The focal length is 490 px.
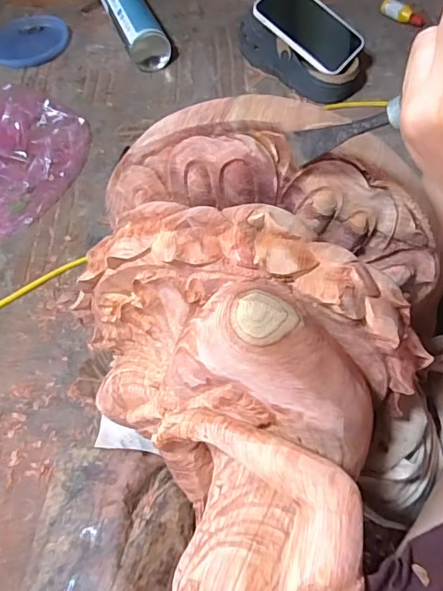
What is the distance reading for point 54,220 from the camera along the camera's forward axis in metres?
0.608

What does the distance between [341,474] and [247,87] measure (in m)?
0.592

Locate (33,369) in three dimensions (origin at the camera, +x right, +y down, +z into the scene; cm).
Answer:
(-19.3, 7.4, 51.1)

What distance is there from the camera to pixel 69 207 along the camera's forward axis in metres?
0.618

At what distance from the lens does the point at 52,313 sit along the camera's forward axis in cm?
54.3

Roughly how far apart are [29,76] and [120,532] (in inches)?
28.04

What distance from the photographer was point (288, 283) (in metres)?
0.254

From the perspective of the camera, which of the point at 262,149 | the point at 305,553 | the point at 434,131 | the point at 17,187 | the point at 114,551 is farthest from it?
the point at 17,187

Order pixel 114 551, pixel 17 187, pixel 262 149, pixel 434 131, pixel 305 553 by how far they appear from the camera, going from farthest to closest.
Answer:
pixel 17 187
pixel 114 551
pixel 262 149
pixel 305 553
pixel 434 131

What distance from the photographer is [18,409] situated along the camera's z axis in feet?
1.610

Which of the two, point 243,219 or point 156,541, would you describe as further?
point 156,541

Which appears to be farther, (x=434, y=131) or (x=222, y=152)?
(x=222, y=152)

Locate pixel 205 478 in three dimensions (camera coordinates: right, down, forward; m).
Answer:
(-0.010, 0.120, 0.340)

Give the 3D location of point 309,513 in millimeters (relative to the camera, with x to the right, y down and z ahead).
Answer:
(44, 106, 252)

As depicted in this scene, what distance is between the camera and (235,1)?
81.2 centimetres

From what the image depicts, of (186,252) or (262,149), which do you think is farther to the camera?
(262,149)

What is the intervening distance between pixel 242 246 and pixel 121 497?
210mm

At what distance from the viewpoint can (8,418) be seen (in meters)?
0.488

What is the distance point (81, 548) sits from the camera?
13.42 inches

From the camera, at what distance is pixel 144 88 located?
0.729m

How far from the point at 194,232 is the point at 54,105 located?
1.743ft

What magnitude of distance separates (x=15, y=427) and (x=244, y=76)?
1.819 ft

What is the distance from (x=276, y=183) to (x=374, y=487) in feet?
0.749
